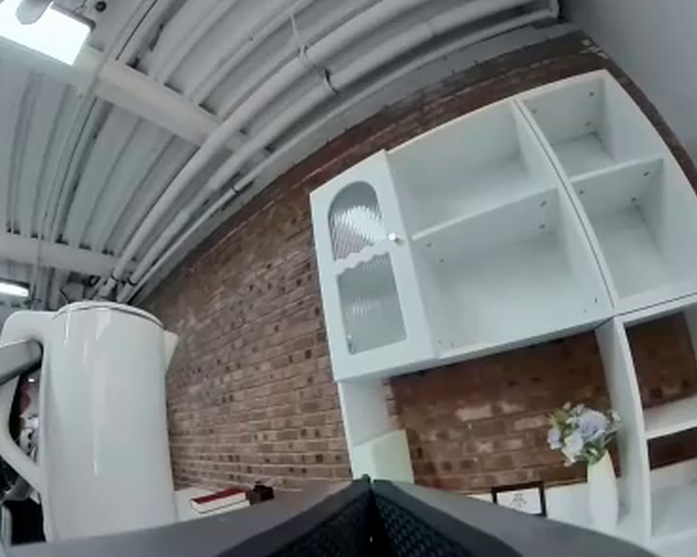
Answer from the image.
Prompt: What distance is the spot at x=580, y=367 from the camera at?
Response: 0.680 metres

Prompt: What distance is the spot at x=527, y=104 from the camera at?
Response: 0.703 metres

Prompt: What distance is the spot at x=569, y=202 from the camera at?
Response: 0.569 metres

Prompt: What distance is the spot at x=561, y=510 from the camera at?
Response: 0.508 metres

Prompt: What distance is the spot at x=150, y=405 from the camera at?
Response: 0.243 metres

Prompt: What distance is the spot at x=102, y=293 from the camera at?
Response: 2.544 metres

